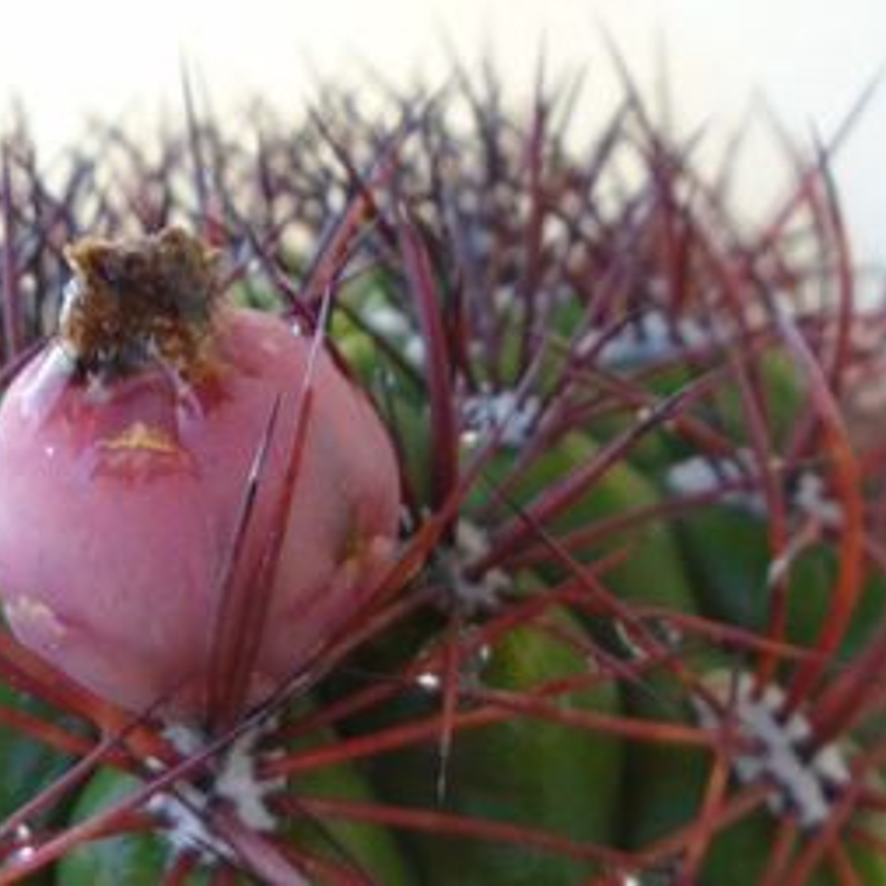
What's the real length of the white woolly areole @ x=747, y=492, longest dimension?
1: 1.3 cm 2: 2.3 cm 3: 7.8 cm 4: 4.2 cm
1: 1.3 cm
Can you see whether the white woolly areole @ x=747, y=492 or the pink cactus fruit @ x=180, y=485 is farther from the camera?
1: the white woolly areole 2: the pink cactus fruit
1: the white woolly areole
